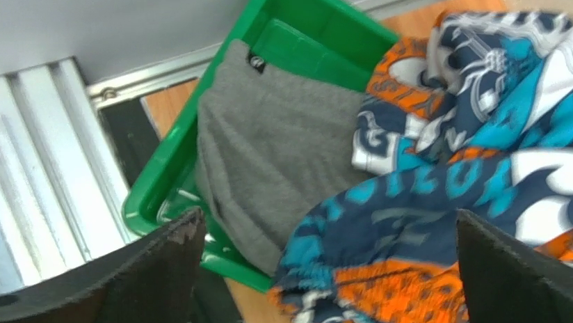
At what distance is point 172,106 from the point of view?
402 millimetres

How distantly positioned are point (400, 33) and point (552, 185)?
0.278 m

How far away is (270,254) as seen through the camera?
29.8 centimetres

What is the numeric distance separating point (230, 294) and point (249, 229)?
10.0 cm

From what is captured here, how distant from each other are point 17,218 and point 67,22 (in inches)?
5.75

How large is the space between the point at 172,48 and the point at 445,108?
0.264 meters

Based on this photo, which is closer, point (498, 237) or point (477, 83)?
point (498, 237)

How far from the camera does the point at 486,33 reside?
11.33 inches

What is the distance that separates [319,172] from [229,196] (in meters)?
0.063

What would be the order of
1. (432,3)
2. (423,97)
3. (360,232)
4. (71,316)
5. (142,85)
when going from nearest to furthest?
(71,316) < (360,232) < (423,97) < (142,85) < (432,3)

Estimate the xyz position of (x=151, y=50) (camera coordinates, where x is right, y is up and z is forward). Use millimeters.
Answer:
(-121, 100, 421)

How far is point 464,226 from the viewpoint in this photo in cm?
13.8

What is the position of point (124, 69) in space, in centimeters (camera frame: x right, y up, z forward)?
(-14.7, 8.4, 43.0)

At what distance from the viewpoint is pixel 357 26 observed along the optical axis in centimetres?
39.2

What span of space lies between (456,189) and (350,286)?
0.259 feet

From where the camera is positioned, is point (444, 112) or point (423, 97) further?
point (423, 97)

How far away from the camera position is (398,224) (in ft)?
0.807

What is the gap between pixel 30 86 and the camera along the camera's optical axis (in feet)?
1.227

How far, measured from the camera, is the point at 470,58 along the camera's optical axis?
0.899ft

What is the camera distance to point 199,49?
1.481ft

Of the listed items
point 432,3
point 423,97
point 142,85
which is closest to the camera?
point 423,97

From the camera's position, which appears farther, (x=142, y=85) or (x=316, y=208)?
(x=142, y=85)

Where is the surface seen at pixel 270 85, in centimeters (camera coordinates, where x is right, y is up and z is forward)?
(-1.1, 5.7, 34.0)
